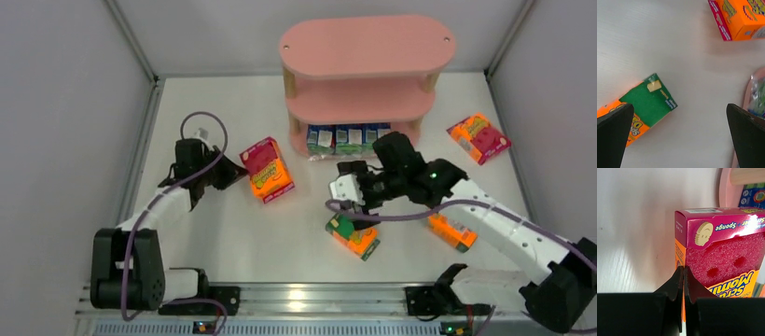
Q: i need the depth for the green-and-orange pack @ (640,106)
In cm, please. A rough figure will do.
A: 26
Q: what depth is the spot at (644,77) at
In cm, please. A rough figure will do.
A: 30
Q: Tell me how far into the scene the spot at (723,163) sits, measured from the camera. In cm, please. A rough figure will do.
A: 36
